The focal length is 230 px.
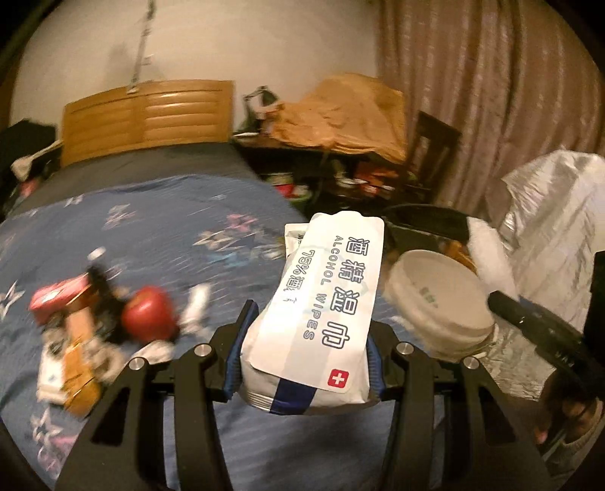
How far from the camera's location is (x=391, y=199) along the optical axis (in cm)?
129.1

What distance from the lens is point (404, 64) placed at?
1.293m

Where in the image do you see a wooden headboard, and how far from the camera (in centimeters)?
(147, 113), 120.7 centimeters

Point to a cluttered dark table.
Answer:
(296, 148)

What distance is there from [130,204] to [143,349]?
59.1 cm

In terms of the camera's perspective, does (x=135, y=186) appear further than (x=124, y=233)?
Yes

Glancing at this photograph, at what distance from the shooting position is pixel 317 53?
152.6cm

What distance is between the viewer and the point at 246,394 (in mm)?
80

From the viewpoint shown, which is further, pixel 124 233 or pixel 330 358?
pixel 124 233

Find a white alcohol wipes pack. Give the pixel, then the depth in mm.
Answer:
(321, 302), 95 mm

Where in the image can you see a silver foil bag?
(556, 226)

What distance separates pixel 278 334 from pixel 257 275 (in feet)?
0.991

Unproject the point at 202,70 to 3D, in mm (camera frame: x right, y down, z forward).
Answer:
(-795, -1387, 1261)

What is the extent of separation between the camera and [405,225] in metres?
0.959

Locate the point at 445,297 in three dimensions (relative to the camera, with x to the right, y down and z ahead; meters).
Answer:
(0.364, 0.123, 0.512)

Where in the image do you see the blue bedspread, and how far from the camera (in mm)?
(151, 234), 453 mm

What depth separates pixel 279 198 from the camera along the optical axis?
73.4 centimetres

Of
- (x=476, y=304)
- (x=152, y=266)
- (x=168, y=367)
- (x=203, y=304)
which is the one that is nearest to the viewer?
(x=168, y=367)

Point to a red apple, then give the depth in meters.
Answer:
(149, 319), 0.219 meters

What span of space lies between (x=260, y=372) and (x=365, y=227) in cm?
8.9

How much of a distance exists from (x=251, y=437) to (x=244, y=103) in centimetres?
201.2

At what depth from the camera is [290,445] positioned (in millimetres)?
164

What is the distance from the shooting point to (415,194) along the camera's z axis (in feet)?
4.753
